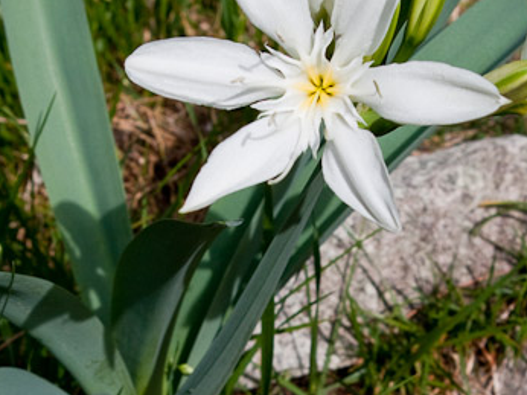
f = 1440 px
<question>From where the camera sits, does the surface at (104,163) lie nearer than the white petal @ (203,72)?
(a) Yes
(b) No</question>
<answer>b</answer>
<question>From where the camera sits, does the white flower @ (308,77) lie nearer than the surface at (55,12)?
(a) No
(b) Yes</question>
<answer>b</answer>
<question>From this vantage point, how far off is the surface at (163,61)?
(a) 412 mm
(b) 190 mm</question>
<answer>a</answer>
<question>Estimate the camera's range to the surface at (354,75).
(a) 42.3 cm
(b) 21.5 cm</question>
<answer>a</answer>
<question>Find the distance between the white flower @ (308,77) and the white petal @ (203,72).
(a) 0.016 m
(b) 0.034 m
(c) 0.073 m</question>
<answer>b</answer>
